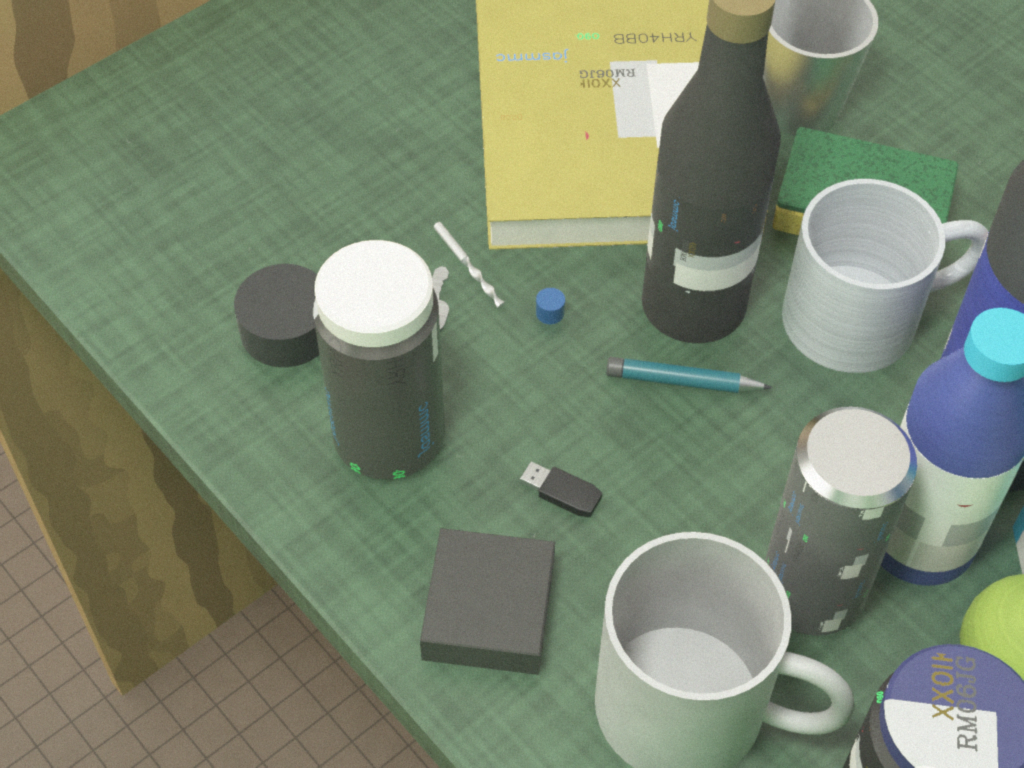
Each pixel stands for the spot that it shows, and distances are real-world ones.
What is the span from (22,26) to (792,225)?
20.12 inches

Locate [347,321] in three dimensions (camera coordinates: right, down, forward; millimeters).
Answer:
(-76, -29, 767)

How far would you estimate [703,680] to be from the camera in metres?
0.808

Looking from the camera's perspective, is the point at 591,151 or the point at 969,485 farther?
the point at 591,151

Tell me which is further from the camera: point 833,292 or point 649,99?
point 649,99

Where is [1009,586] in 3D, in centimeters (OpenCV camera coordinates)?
(23.4, 9.5, 78.1)

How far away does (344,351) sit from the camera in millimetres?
781

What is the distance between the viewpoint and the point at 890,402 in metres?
0.905

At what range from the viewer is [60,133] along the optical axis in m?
1.014

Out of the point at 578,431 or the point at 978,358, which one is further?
the point at 578,431

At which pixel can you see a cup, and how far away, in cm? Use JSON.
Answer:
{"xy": [813, 76], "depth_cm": 96.3}

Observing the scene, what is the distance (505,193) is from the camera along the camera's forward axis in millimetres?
954

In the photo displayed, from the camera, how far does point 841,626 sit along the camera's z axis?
817 mm

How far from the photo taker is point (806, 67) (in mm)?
957

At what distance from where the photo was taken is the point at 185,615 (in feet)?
5.684

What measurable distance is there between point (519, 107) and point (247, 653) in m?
0.956

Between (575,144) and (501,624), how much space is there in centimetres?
31.3

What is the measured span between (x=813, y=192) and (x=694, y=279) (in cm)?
12.1

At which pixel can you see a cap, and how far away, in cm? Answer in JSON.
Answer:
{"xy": [550, 306], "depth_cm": 92.5}
